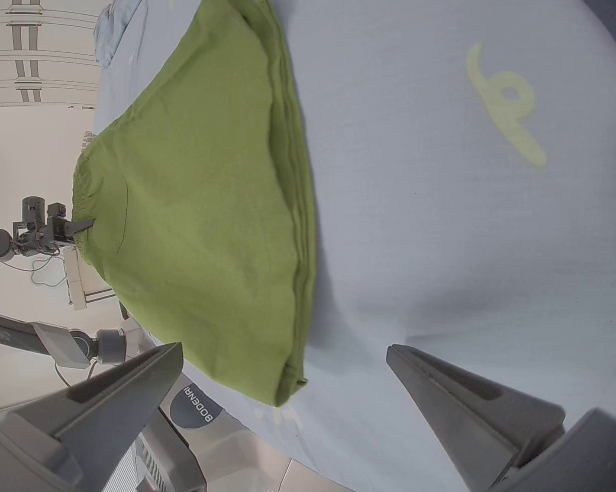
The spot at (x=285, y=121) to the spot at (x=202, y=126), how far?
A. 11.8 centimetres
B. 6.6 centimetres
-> B. 6.6 centimetres
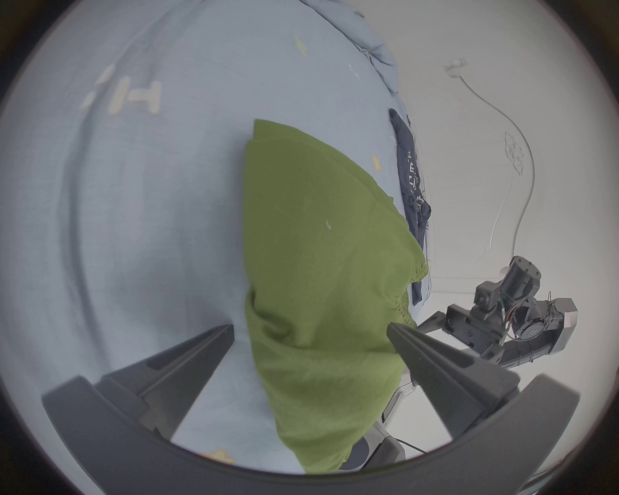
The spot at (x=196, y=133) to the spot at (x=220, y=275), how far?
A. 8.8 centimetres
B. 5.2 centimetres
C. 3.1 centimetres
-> A. 8.8 centimetres
